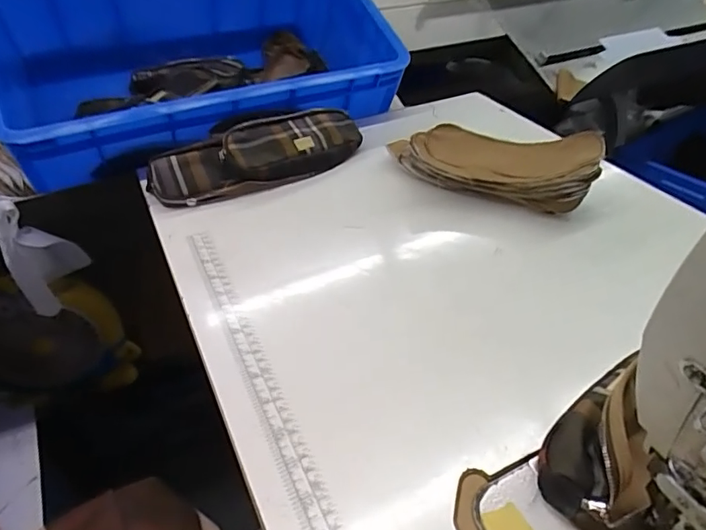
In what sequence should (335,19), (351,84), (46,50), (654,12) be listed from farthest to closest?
1. (654,12)
2. (335,19)
3. (46,50)
4. (351,84)

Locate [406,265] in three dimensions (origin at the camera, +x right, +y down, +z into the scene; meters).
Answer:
(0.065, 0.000, 0.597)

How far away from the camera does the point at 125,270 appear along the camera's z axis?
0.845m

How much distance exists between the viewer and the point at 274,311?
0.669 metres

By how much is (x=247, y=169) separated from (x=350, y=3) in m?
0.403

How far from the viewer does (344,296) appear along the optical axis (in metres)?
0.645

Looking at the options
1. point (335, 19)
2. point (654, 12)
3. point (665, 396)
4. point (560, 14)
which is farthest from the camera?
point (654, 12)

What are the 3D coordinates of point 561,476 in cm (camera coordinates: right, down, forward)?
(12.6, 12.8, 29.7)

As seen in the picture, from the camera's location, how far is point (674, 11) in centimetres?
145.1

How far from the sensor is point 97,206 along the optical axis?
2.147 feet

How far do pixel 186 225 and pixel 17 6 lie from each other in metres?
0.476

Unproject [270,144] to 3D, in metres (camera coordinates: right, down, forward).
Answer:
(-0.095, -0.138, 0.564)

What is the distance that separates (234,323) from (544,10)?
4.062 ft

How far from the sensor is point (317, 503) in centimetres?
30.3

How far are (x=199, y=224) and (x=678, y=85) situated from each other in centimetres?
110.2

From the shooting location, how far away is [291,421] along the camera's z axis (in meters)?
0.345

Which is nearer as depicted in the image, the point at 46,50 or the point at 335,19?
the point at 46,50

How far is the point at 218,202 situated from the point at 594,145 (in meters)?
0.406

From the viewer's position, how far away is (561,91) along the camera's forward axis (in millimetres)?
981

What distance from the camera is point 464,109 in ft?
2.432

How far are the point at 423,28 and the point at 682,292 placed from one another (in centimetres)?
98.9

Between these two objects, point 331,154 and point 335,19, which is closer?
point 331,154

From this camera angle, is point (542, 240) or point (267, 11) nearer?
point (542, 240)
